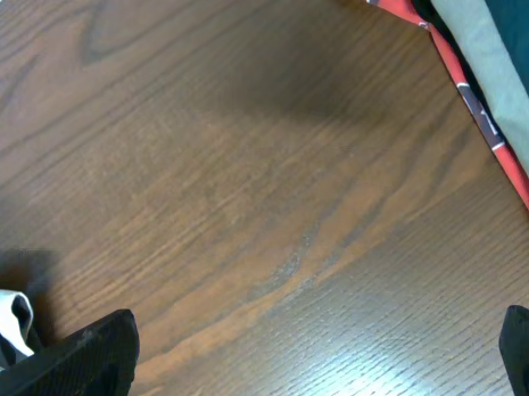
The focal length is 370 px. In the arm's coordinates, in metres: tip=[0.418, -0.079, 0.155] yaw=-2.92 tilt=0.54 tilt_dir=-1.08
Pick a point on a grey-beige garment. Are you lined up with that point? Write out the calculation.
Grey-beige garment: pixel (513, 117)
Spot straight below the gripper: (354, 276)
Gap right in the picture: about 0.093 m
Gap up in the picture: about 0.096 m
Picture right, in the arm's axes = (cos(yaw), sin(yaw)) = (cos(-2.92), sin(-2.92)) = (-0.976, -0.220)
Picture up, in the arm's axes = (-sin(yaw), cos(yaw)) = (0.220, -0.976)
Move = gap right * picture right + gap up * picture up = 0.093 * (-0.976, -0.220) + 0.096 * (0.220, -0.976) = (-0.070, -0.114) m
Target = tip + move = (0.418, -0.079) + (-0.070, -0.114) = (0.348, -0.193) m
Distance to move = sqrt((-0.070)^2 + (-0.114)^2) = 0.134 m
Lined up (within 0.02 m)? 0.134 >= 0.02, so no
